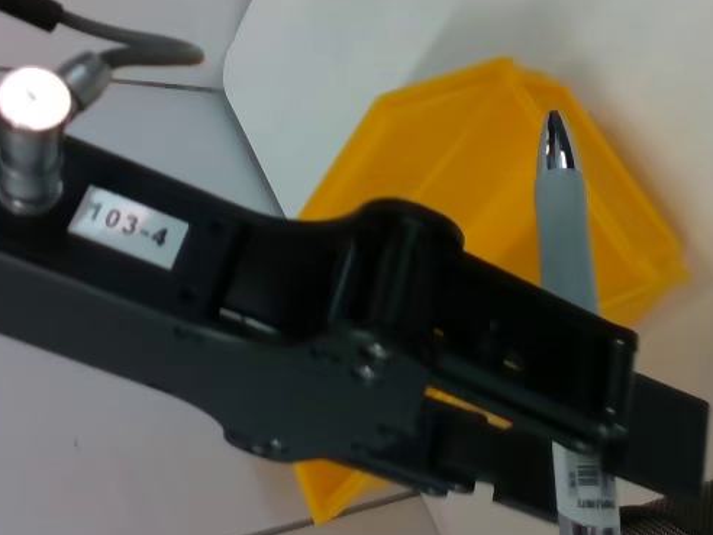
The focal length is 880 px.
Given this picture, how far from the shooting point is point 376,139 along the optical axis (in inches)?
17.00

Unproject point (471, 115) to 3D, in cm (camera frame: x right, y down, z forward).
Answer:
(5.8, -7.7, 44.5)

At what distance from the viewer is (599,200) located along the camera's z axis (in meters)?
0.395

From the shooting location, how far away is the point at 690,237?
425mm

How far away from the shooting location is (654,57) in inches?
17.12

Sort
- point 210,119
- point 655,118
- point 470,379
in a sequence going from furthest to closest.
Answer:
point 210,119 > point 655,118 > point 470,379

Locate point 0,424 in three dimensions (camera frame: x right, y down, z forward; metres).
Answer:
(-0.191, 0.084, 0.482)

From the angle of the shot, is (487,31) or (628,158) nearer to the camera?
(628,158)

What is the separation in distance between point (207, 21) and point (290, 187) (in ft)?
0.534

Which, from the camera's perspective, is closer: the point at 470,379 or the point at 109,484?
the point at 470,379

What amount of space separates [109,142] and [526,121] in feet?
1.160

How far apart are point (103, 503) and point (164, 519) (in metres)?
0.034

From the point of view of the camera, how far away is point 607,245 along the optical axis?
405mm

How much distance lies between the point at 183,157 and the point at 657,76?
395mm

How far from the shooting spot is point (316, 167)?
2.196 ft

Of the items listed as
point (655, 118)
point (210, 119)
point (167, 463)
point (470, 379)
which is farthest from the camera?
point (210, 119)

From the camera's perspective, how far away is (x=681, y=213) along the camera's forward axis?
428 mm

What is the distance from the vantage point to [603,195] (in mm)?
397

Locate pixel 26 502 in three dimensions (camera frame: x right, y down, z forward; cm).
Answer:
(-16.9, 12.0, 46.0)

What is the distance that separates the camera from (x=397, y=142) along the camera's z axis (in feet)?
1.446

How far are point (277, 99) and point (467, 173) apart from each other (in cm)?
26.4

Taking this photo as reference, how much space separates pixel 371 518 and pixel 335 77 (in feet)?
1.017

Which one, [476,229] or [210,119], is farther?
[210,119]
